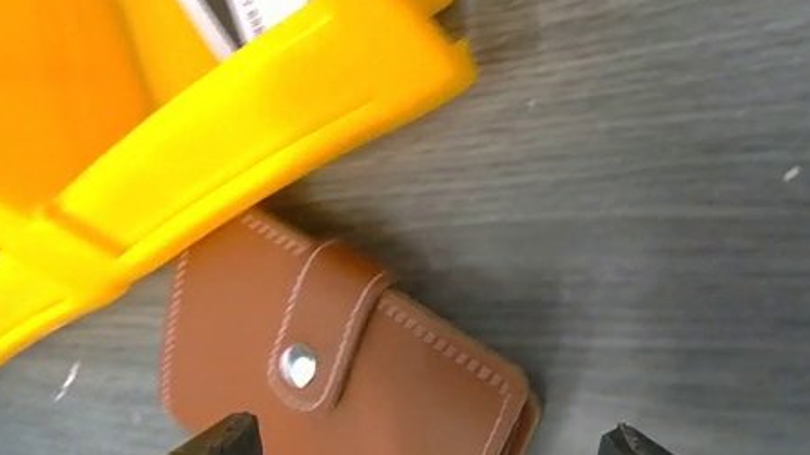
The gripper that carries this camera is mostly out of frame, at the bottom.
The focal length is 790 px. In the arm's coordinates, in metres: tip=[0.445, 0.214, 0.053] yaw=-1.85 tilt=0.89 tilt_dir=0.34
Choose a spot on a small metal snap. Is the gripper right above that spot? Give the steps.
Small metal snap: pixel (298, 359)
Where the gripper would land: (483, 411)
Gap right in the picture ≈ -0.048 m
Gap up in the picture ≈ 0.006 m
Picture right, in the arm's axes = (cos(yaw), sin(yaw)) = (cos(-1.85), sin(-1.85)) = (-0.276, -0.961)
Picture up, in the arm's axes = (-sin(yaw), cos(yaw)) = (0.961, -0.276)
Move = gap right × picture right + gap up × picture up = -0.048 × (-0.276, -0.961) + 0.006 × (0.961, -0.276) = (0.019, 0.044) m
Target = tip + move = (0.445, 0.214) + (0.019, 0.044) = (0.464, 0.258) m
Length of the move = √(0.019² + 0.044²) = 0.048 m
Lined up (within 0.02 m)? 0.048 ≥ 0.02, so no
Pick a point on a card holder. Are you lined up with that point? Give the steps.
Card holder: pixel (399, 414)
Where the gripper would land: (483, 411)
Gap right in the picture ≈ -0.022 m
Gap up in the picture ≈ -0.004 m
Picture right, in the arm's axes = (cos(yaw), sin(yaw)) = (cos(-1.85), sin(-1.85)) = (-0.276, -0.961)
Picture up, in the arm's axes = (-sin(yaw), cos(yaw)) = (0.961, -0.276)
Move = gap right × picture right + gap up × picture up = -0.022 × (-0.276, -0.961) + (-0.004) × (0.961, -0.276) = (0.002, 0.022) m
Target = tip + move = (0.445, 0.214) + (0.002, 0.022) = (0.447, 0.236) m
Length of the move = √(0.002² + 0.022²) = 0.022 m
Lined up (within 0.02 m)? 0.022 ≥ 0.02, so no
